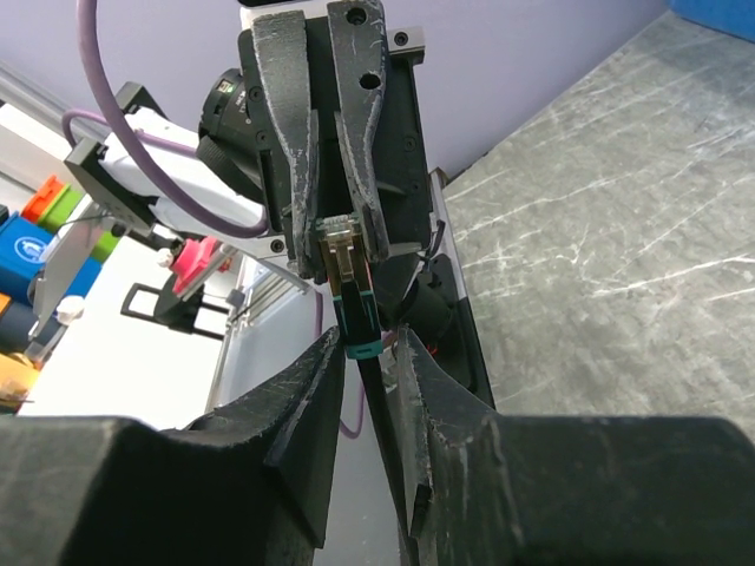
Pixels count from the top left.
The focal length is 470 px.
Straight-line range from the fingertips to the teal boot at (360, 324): 2.0 cm.
